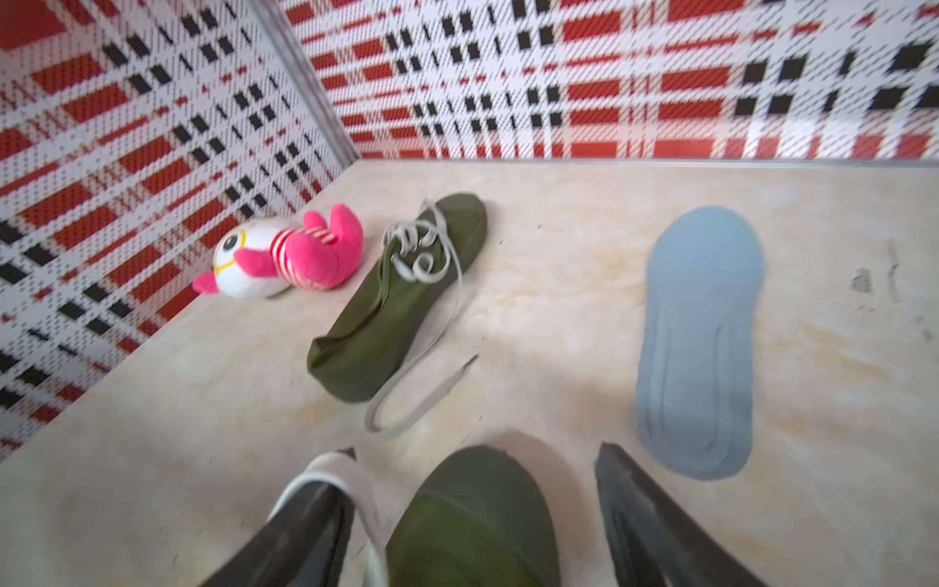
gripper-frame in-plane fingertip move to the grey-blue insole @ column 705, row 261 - Right: 20 cm, down: 2 cm.
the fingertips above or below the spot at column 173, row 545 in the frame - Above.
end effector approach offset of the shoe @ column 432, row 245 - 27 cm.
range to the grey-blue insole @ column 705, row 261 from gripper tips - 29 cm.
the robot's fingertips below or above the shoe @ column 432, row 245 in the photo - Below.
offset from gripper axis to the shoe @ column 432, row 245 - Left: 4 cm, down: 3 cm.
